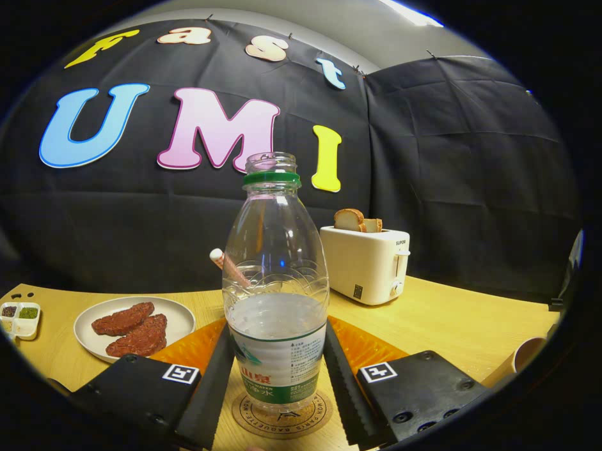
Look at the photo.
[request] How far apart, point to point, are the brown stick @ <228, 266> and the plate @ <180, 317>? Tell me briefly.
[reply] approx 25.5 centimeters
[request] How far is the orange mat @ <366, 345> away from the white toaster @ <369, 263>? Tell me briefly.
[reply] Just about 29.8 centimeters.
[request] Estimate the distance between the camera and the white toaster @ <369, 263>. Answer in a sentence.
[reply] That's 37.7 centimeters.
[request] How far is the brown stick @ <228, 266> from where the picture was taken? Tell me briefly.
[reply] 10.0 centimeters.
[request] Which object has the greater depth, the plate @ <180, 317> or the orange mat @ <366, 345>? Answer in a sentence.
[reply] My answer is the plate.
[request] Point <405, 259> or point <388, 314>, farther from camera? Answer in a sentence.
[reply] Point <405, 259> is the more distant one.
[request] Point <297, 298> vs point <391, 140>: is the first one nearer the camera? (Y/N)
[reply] Y
